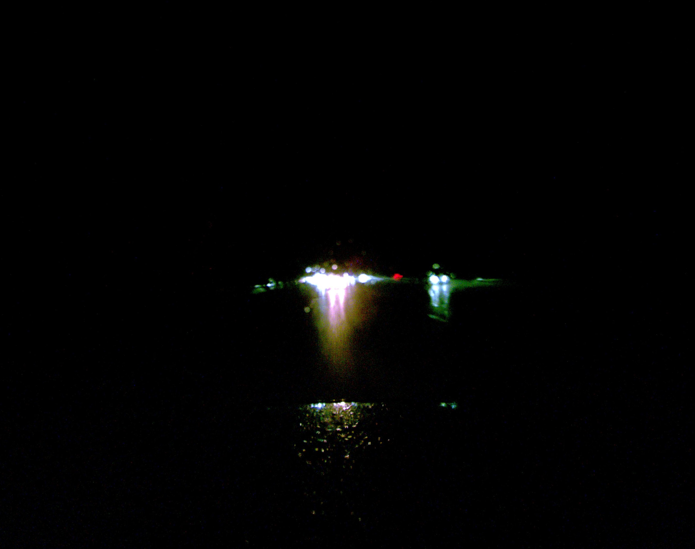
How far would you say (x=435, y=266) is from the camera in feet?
9.61

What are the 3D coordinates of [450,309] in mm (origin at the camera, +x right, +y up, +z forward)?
(4375, -1492, 10398)

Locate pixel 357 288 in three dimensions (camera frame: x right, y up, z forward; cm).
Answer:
(120, -160, 2901)

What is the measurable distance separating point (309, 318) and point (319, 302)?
6.14 metres

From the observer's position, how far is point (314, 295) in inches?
865

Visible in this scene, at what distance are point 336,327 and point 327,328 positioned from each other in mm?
269

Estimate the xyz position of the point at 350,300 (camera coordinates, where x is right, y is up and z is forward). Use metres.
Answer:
(0.17, -1.72, 15.84)

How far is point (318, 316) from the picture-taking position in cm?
1052

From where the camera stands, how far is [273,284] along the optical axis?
31075 millimetres

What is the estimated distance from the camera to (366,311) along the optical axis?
35.9 feet

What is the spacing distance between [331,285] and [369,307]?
2032 centimetres

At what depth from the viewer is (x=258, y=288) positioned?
22924mm

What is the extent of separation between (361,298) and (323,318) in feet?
22.8

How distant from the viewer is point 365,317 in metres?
9.55

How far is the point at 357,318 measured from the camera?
9373mm

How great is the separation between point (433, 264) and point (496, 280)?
25.6 meters

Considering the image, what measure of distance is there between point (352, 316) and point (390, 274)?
286 inches

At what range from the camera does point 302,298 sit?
2019 cm
